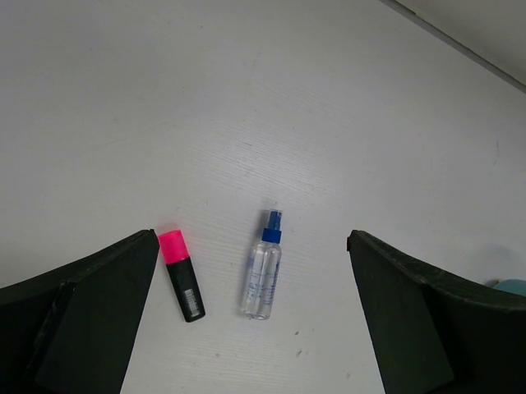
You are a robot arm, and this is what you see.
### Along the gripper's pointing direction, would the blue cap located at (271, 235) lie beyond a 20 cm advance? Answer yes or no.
No

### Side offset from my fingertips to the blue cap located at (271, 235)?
Right by 0.014 m

